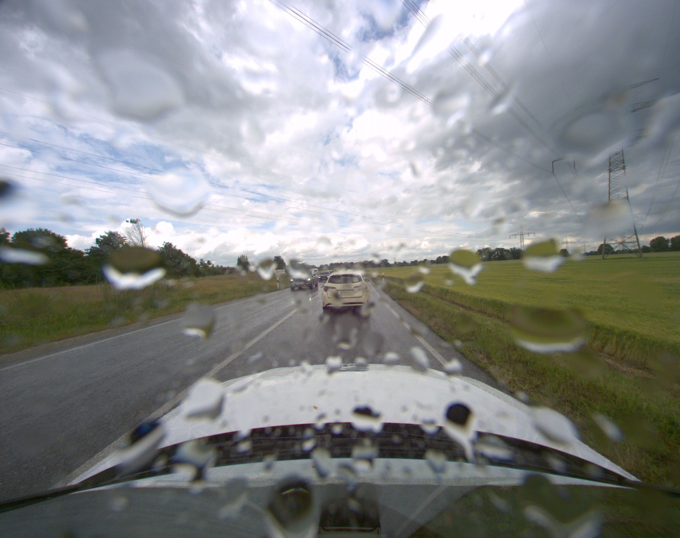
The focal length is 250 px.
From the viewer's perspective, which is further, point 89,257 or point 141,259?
point 141,259

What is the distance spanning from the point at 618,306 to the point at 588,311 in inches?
69.5

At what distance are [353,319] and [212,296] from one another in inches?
515

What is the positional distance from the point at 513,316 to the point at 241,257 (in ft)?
215

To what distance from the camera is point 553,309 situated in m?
8.81

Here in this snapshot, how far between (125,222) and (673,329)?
10324 cm

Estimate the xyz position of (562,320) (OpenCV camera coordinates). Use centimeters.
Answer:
(638, 152, 744)

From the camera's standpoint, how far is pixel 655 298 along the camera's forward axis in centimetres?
1120

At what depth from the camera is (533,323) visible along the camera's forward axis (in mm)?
8454

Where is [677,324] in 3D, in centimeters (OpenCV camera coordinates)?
(866, 145, 662)

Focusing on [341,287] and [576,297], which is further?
[576,297]

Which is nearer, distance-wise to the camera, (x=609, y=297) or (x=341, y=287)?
(x=341, y=287)

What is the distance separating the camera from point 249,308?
10603mm

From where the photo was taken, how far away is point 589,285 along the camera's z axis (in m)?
17.7

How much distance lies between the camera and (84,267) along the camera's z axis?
49933 mm

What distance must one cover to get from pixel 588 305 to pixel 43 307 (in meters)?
14.4

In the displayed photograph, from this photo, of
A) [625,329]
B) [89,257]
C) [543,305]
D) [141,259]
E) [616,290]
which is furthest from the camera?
[141,259]

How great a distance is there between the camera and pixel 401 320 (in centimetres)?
739

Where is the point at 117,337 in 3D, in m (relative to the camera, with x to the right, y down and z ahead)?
(-5.56, 1.68, 6.22)

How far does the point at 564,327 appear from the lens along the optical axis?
7237mm

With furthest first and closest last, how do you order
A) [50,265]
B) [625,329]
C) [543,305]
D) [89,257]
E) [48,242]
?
[89,257]
[48,242]
[50,265]
[543,305]
[625,329]

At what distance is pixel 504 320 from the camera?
9.30 metres

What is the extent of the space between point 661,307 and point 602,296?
340 centimetres
